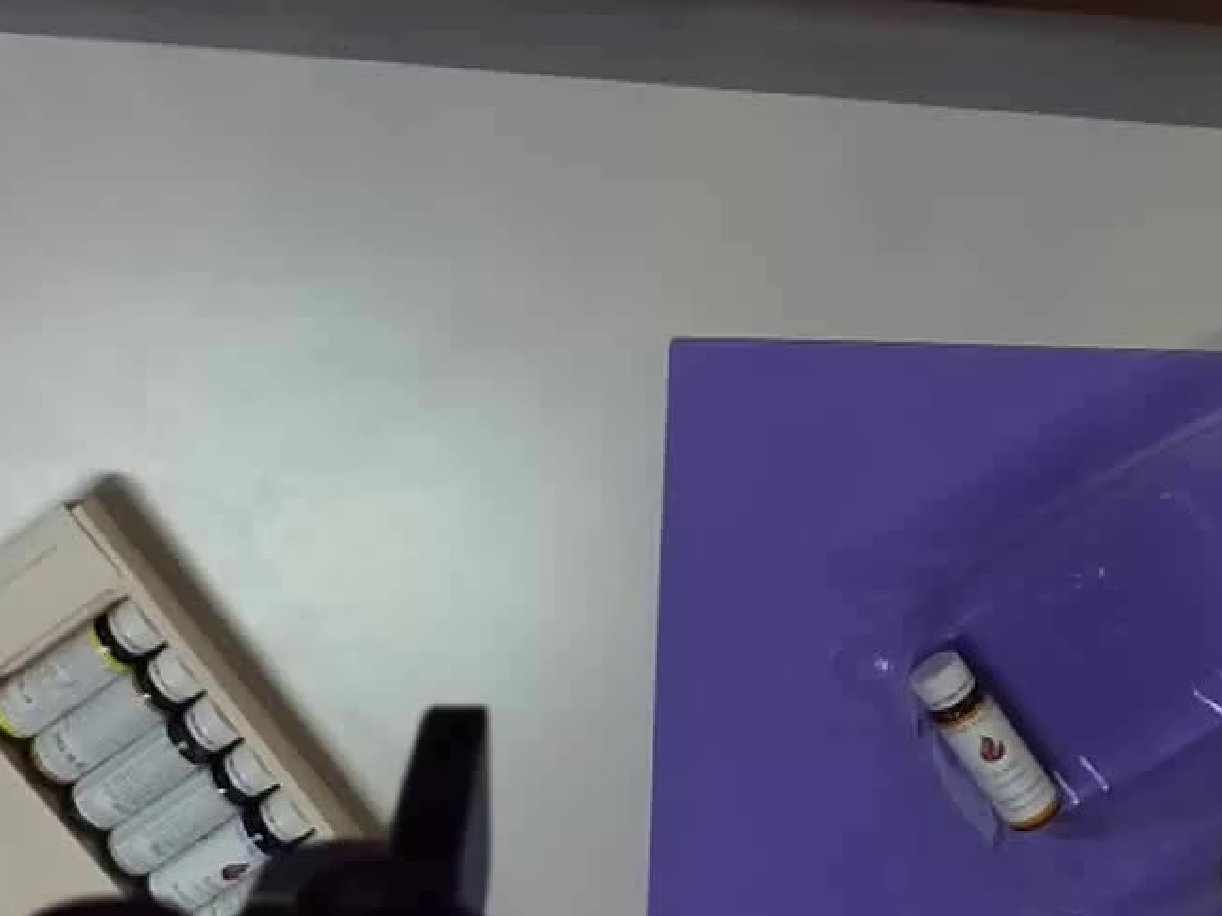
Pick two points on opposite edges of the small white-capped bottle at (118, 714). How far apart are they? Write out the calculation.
Actual span ~ 7.7 cm
Edge pixels: (36, 770), (192, 666)
Apparent span = sqrt((192 - 36)**2 + (770 - 666)**2) = 187 px
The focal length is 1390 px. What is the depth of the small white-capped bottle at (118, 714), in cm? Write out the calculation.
Distance from the camera = focal length * actual span / apparent span = 1390 * 7.7 / 187 = 57.2 cm
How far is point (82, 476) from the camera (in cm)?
53.6
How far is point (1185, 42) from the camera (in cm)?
48.9
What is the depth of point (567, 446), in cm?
53.0
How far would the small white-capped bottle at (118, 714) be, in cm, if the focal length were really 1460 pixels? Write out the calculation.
Distance from the camera = focal length * actual span / apparent span = 1460 * 7.7 / 187 = 60.1 cm
